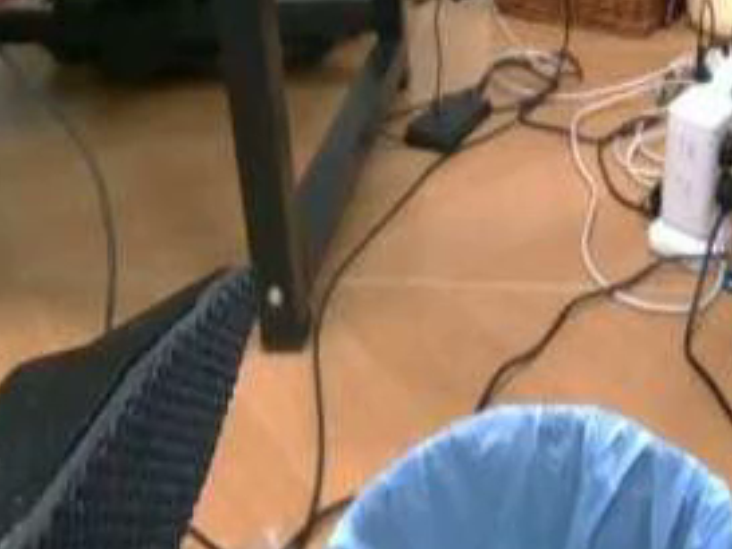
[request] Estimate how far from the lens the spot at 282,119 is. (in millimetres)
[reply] 989 millimetres
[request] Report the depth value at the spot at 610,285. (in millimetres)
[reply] 1070 millimetres
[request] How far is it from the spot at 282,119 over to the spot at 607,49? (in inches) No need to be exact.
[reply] 38 inches
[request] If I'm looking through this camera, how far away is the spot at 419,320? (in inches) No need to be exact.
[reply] 42 inches
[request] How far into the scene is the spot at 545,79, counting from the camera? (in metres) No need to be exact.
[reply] 1.61 metres
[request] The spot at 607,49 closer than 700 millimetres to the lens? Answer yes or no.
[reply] no
